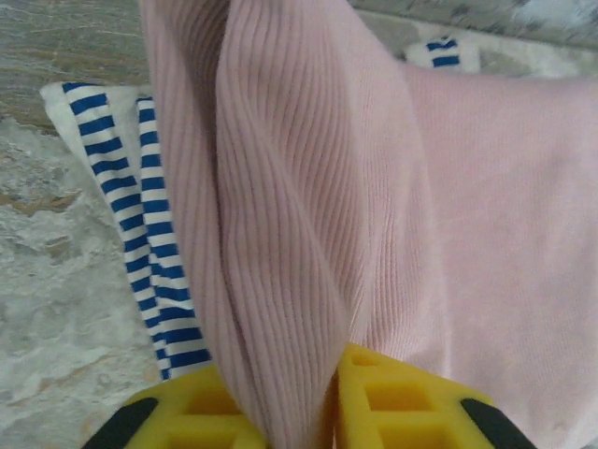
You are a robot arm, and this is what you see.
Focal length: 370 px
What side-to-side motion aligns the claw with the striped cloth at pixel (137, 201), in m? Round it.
0.08 m left
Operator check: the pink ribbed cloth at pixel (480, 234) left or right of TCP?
Right
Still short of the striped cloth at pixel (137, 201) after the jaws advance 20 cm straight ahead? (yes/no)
No
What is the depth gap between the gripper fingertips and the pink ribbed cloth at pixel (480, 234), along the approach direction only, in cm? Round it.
10 cm
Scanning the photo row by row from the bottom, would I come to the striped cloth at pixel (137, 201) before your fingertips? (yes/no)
No
